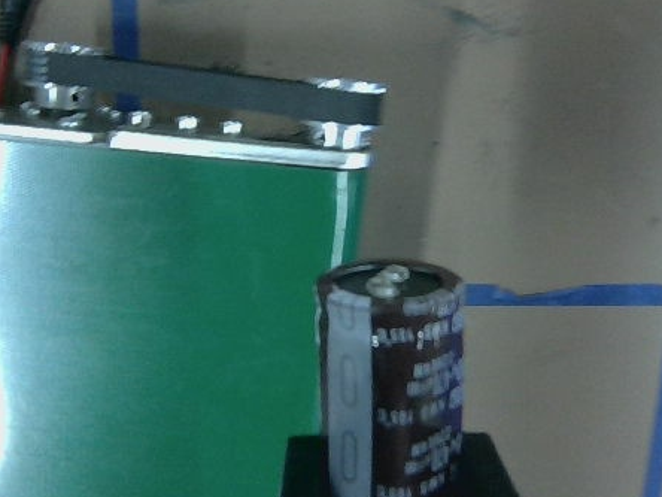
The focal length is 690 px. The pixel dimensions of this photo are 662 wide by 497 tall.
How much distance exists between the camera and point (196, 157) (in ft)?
0.686

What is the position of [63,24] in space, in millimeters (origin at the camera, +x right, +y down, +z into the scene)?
(-103, -86, 262)

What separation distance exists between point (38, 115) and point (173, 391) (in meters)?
0.100

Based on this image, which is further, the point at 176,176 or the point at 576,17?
the point at 576,17

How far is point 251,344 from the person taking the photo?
22.9cm

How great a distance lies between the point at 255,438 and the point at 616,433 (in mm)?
179

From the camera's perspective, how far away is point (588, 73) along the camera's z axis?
27.4 centimetres

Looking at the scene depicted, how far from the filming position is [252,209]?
21.5 cm

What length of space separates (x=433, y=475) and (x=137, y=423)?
0.129 meters

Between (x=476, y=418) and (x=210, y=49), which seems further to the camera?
(x=476, y=418)

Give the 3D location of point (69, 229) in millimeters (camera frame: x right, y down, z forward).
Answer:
(-81, -6, 216)

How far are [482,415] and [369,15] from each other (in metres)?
0.182

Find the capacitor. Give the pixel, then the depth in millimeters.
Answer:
(395,408), 134 millimeters

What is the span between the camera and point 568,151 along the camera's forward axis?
283 millimetres

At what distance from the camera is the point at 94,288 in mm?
222

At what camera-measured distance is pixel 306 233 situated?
0.218 meters

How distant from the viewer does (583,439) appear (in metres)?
0.321

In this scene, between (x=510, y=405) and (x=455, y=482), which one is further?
(x=510, y=405)
